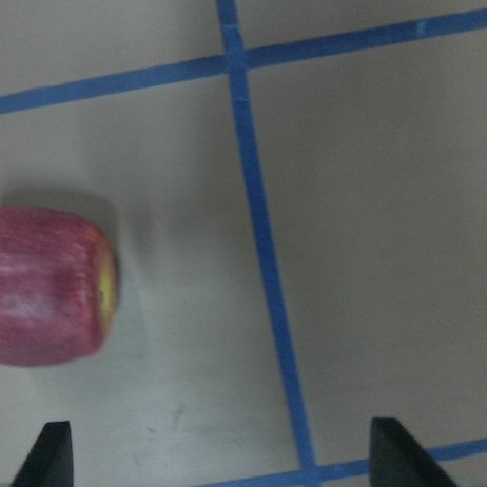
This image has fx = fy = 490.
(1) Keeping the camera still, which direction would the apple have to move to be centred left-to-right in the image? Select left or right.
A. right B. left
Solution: A
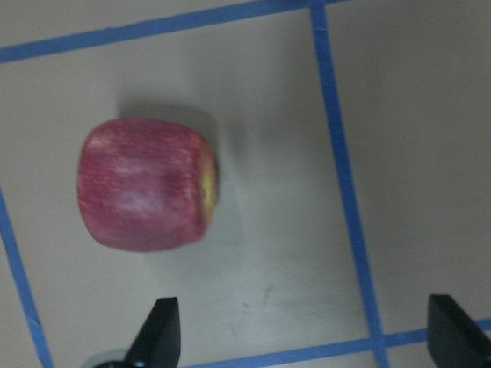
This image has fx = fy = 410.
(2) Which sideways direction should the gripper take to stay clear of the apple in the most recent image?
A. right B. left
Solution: A
